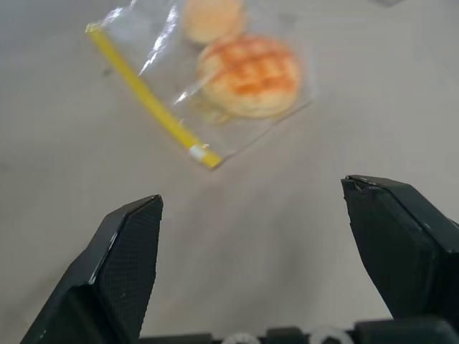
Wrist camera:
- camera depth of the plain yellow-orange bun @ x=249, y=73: 21.2 centimetres
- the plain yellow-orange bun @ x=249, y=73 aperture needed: 8.2 centimetres
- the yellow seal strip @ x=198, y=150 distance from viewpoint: 19.6 centimetres
